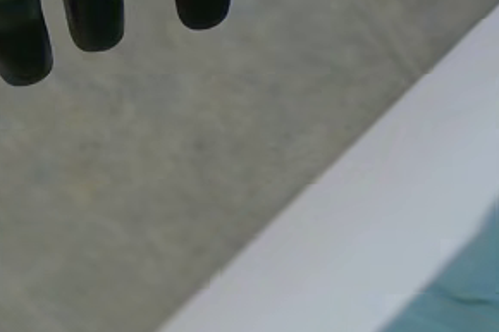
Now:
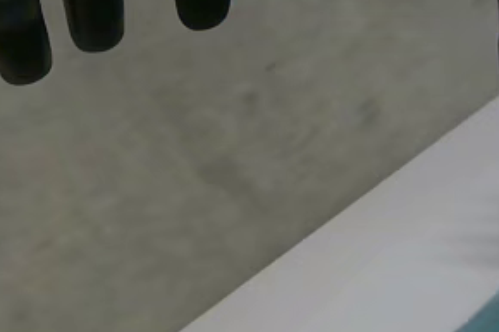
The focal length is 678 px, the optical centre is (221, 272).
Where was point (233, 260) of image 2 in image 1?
[401, 62]
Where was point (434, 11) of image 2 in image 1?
out of view
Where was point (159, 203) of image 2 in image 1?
[320, 10]
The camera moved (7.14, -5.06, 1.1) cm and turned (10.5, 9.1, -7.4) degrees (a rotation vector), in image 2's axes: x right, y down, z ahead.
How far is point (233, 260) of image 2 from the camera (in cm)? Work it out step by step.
Same point in image 1: (401, 62)
Lens distortion: small
Corrected for the turn = (401, 62) rotated by (-10.5, -9.1, 7.4) degrees = (301, 213)
Disparity in x = 301 - 233 = 68 px
Pixels from centre = 301 - 221 = 80 px
Depth = (focal length * move right - pixels from centre * move ahead) / disparity = (678 * 7.14 - 80 * 1.1) / 68 = (4840.92 - 88) / 68 = 4752.92 / 68 = 69.9 cm
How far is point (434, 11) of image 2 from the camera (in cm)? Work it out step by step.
Same point in image 1: out of view, so can't triangulate
Estimated depth ≈ 75.2 cm
